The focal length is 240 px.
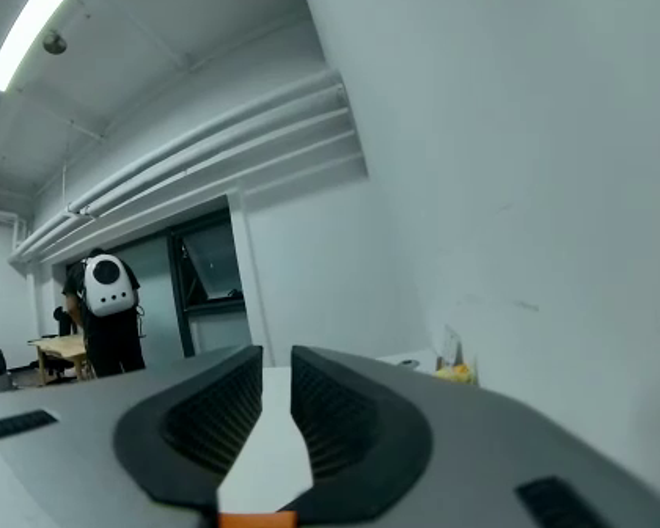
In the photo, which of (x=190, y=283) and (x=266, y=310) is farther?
(x=190, y=283)

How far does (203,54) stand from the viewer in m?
1.438

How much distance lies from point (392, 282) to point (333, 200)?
0.604 metres

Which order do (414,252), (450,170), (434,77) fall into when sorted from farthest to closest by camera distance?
(414,252) > (450,170) > (434,77)

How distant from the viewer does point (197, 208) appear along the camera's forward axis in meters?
1.628

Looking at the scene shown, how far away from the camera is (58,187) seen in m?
1.761

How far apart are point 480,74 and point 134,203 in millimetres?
2340

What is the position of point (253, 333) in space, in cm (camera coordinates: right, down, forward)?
(-49.5, 48.2, 153.1)

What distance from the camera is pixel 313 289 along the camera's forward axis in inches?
58.74

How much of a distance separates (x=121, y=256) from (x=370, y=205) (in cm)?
250.9

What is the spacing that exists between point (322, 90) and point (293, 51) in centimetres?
86.9

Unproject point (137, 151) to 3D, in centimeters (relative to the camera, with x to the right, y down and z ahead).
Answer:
(-174.3, -100.6, 156.4)

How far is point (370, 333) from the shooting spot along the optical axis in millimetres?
1466

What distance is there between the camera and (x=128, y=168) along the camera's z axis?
42.04 inches

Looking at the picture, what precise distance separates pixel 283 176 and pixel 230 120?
0.541 metres

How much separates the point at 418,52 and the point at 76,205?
7.612 feet

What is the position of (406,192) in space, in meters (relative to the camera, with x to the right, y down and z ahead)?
(0.211, -0.187, 0.627)

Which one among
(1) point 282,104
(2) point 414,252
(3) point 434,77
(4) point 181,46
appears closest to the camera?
(3) point 434,77

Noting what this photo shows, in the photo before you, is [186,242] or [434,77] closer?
[434,77]

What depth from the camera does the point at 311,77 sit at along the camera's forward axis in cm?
93.4

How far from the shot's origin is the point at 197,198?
5.135ft

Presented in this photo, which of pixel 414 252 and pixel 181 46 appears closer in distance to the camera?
pixel 414 252

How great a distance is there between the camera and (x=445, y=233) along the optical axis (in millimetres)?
425
